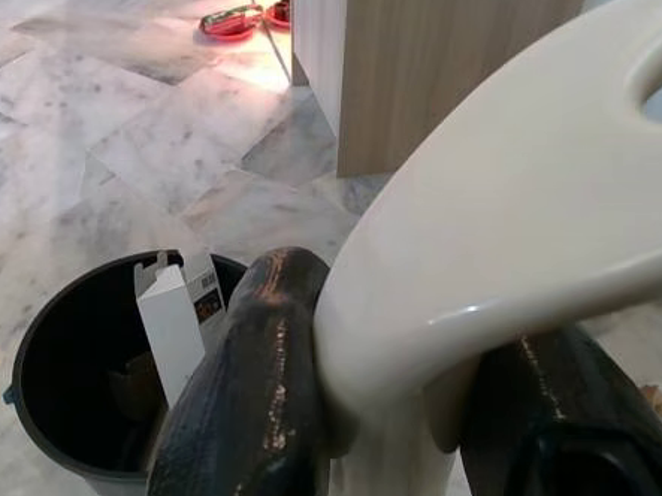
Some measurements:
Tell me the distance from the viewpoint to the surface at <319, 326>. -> I'd estimate 7 cm.
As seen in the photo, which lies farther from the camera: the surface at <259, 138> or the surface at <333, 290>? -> The surface at <259, 138> is the farther one.
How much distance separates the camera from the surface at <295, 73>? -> Approximately 157 cm.
